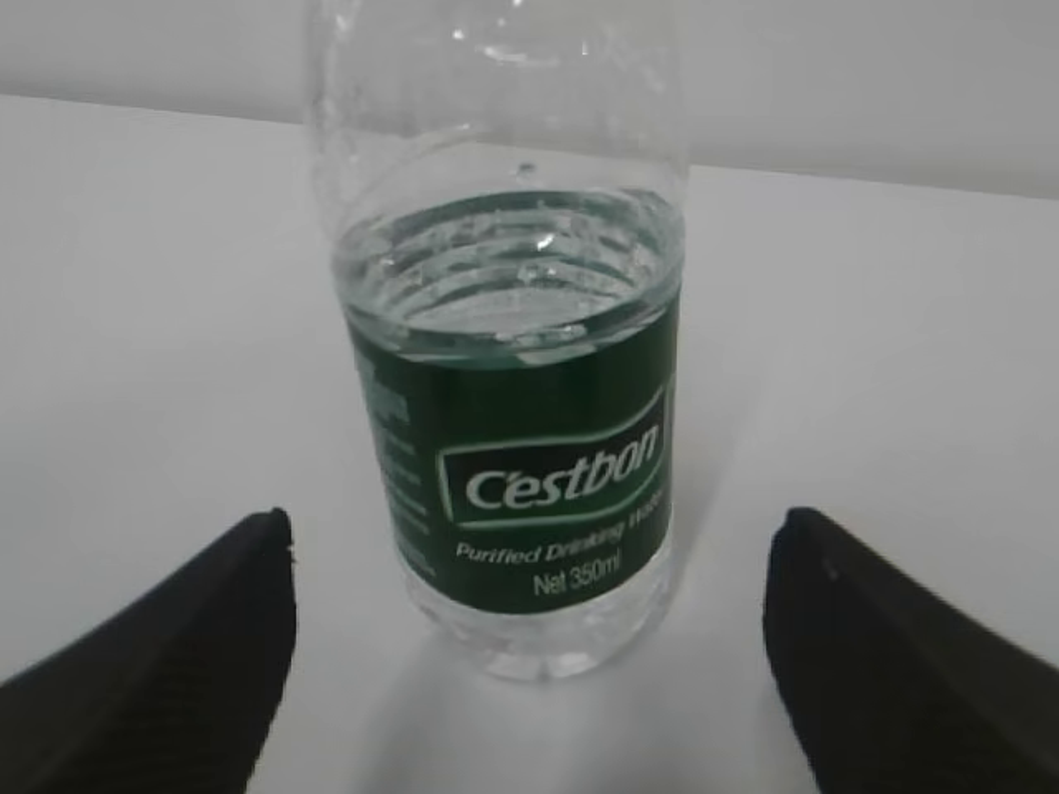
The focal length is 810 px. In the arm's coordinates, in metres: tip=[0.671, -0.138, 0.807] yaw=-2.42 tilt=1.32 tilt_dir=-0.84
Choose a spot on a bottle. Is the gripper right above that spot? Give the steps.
Bottle: pixel (512, 416)
Going straight down, the gripper lands at: (537, 719)
Error right in the picture ≈ -0.001 m
Error up in the picture ≈ 0.011 m
Picture right, in the arm's axes = (cos(yaw), sin(yaw)) = (cos(-2.42), sin(-2.42)) = (-0.751, -0.661)
Picture up, in the arm's axes = (-sin(yaw), cos(yaw)) = (0.661, -0.751)
Move = error right * picture right + error up * picture up = -0.001 * (-0.751, -0.661) + 0.011 * (0.661, -0.751) = (0.008, -0.008) m
Goal = tip + move = (0.671, -0.138) + (0.008, -0.008) = (0.679, -0.146) m
Length of the move = sqrt(0.008^2 + (-0.008)^2) = 0.011 m
Lined up (within 0.02 m)? 0.011 < 0.02, so yes
